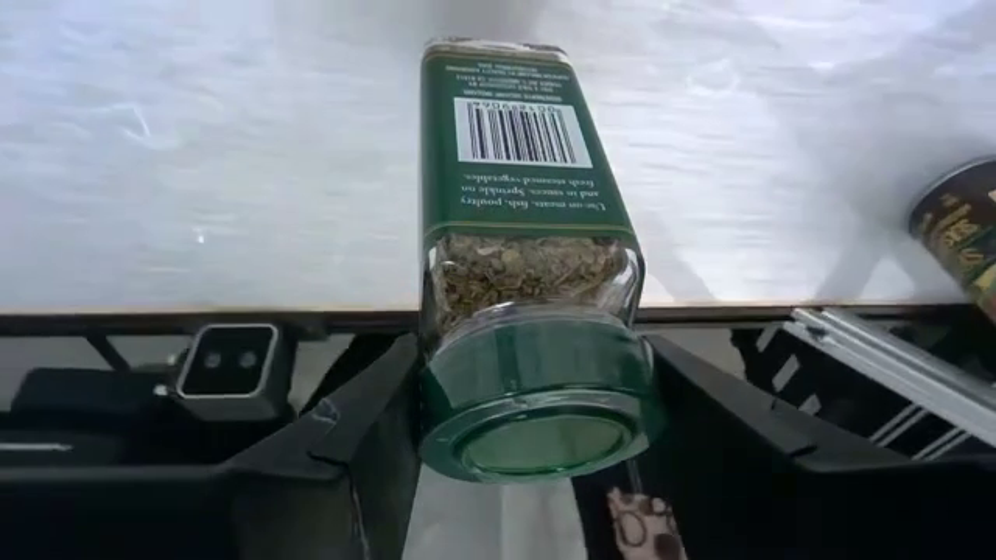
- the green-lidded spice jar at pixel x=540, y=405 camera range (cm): 8.1
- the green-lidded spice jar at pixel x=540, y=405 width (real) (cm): 4.3
